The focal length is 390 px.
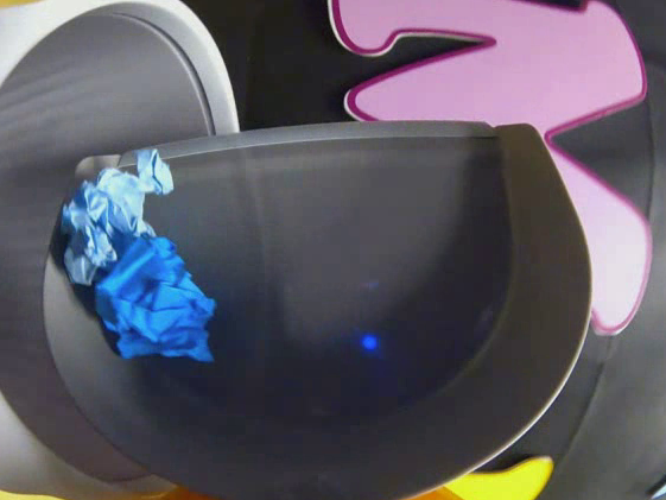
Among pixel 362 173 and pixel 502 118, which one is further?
pixel 502 118

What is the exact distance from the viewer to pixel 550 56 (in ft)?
0.901

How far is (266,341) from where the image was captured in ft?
0.467

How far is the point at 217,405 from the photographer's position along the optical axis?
132mm

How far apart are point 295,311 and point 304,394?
3.7 cm

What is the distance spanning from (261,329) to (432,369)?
0.070m

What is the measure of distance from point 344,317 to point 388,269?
28 millimetres

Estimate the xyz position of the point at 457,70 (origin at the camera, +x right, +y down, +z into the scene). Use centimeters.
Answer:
(11.4, -18.5, 29.5)

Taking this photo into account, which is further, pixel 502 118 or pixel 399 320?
pixel 502 118

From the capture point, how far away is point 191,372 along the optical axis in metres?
0.137

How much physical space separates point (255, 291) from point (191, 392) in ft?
0.175

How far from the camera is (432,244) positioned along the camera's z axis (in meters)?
0.150

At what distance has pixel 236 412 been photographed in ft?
0.432

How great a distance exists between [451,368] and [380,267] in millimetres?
54

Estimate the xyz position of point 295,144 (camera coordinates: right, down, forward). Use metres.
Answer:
(-0.015, -0.051, 0.154)

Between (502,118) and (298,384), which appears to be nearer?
(298,384)

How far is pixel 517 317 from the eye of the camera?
136 millimetres

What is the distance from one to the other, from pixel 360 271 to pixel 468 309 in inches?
1.86

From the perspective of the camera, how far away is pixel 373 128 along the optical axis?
0.511ft

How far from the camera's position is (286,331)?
0.143 metres

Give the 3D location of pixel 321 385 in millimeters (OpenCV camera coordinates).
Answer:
(-4, 59, 138)
